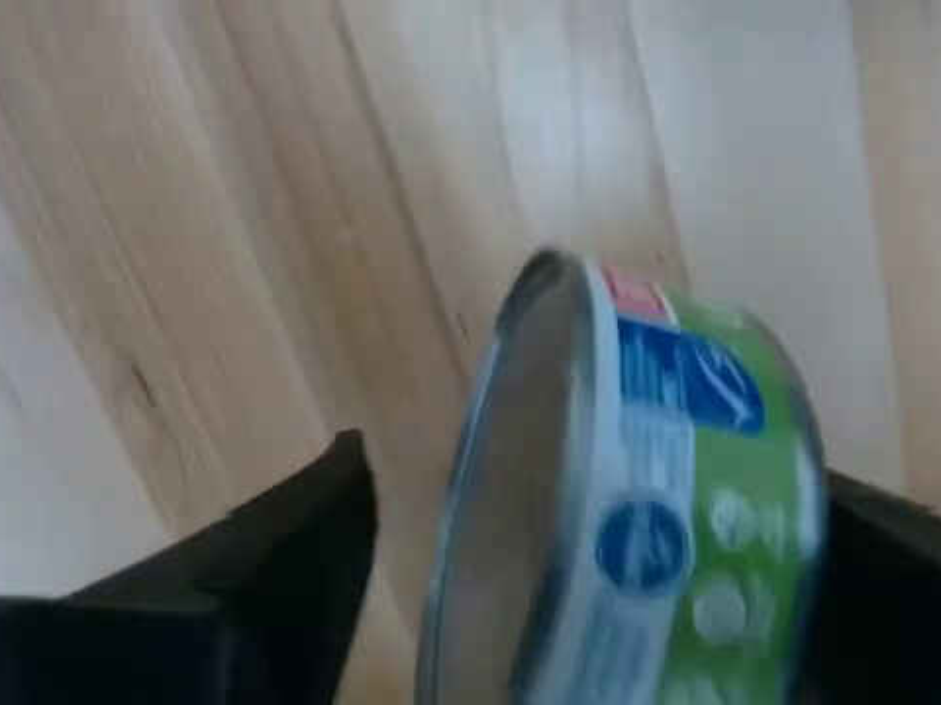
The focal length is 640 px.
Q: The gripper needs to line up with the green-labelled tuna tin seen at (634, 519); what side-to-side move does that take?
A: Right by 3 mm.
